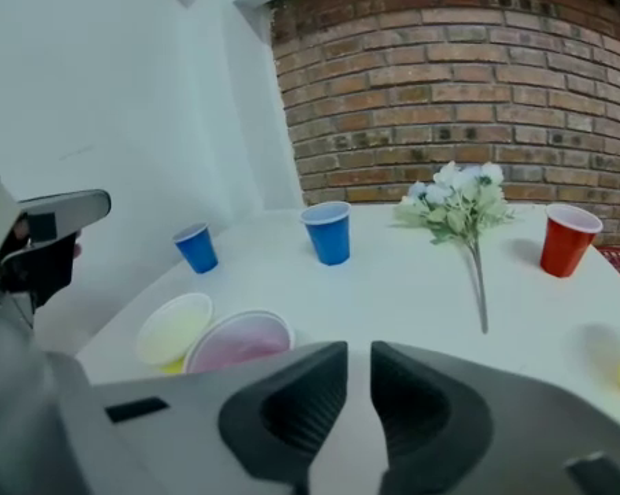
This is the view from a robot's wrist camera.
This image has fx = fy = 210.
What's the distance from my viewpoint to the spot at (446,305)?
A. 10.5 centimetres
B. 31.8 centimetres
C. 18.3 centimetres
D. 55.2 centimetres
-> C
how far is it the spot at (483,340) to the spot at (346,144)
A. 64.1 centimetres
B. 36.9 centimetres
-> A
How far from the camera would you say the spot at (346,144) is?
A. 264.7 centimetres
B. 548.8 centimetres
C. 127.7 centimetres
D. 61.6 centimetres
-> D
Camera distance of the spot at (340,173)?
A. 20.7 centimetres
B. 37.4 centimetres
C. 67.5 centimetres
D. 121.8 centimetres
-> C
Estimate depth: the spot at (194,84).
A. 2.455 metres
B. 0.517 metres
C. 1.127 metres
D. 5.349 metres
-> B
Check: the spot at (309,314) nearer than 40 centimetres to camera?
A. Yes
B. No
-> A
